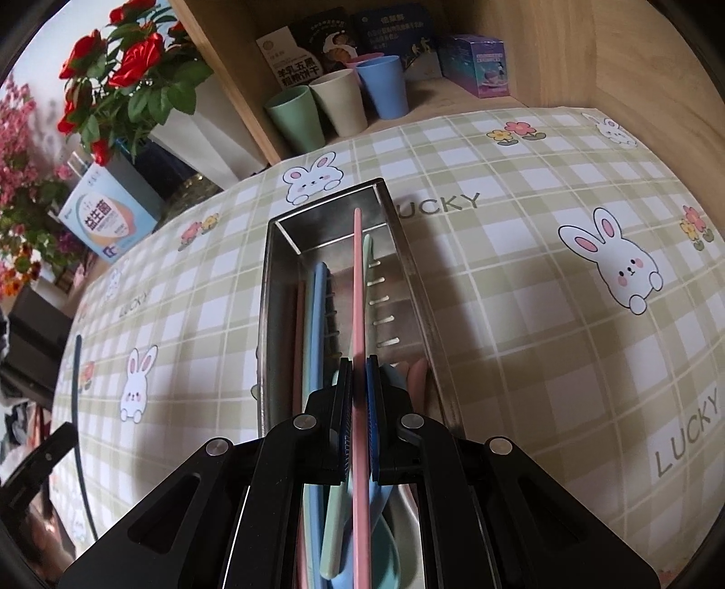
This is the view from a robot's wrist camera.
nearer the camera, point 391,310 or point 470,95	point 391,310
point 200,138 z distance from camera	31 cm
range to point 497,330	15 cm
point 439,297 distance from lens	18 cm
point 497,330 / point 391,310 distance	7 cm
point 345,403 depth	9 cm
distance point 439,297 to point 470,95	45 cm
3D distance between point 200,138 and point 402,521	47 cm
